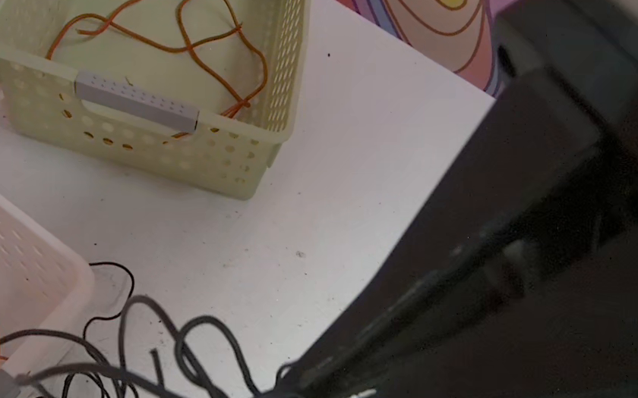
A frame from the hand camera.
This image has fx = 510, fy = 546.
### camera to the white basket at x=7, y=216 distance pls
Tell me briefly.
About 261 millimetres from the camera.

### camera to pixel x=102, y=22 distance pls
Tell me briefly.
About 472 millimetres from the camera.

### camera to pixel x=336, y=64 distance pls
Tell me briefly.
About 561 millimetres from the camera.

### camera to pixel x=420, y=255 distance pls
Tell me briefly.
About 99 millimetres from the camera.

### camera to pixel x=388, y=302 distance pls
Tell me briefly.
About 100 millimetres from the camera.

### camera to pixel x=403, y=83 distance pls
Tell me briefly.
About 582 millimetres from the camera.

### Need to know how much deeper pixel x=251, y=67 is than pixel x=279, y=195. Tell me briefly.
About 71 millimetres.

